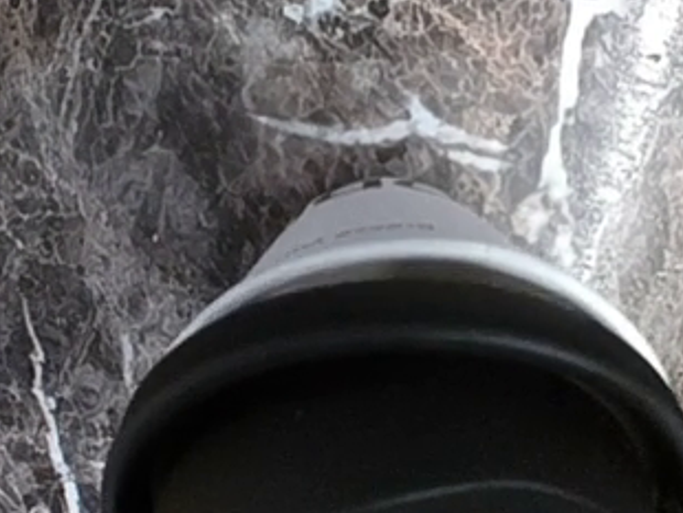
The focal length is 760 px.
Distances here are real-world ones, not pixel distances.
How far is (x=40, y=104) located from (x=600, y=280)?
0.571 ft

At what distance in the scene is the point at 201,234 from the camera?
21.8 centimetres

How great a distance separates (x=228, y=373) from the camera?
86 mm

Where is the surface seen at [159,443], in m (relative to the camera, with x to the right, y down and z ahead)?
(-0.023, 0.024, 0.092)

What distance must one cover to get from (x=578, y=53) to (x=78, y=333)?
0.17m

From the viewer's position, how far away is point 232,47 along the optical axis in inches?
7.92

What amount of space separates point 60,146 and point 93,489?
12.1cm

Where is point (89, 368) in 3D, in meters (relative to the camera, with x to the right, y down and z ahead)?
(-0.081, 0.037, 0.235)

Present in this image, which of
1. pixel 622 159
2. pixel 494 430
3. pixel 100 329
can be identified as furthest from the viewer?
pixel 100 329

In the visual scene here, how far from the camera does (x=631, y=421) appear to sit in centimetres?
8.6

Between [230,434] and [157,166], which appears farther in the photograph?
[157,166]

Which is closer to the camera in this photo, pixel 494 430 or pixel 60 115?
pixel 494 430

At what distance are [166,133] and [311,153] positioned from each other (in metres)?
0.04

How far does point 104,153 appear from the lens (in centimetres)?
21.3

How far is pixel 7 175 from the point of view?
21.6 centimetres

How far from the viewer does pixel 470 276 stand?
8.8 cm

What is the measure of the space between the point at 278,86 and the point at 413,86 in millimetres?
37

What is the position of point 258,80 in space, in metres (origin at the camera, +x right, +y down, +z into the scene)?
(-0.023, -0.048, 0.203)

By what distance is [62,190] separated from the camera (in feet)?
0.71

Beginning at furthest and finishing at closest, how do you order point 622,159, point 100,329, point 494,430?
point 100,329
point 622,159
point 494,430

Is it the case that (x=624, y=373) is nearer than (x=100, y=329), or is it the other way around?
(x=624, y=373)

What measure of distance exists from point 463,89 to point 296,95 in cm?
4.6

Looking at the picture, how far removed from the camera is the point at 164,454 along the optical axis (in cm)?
9.4
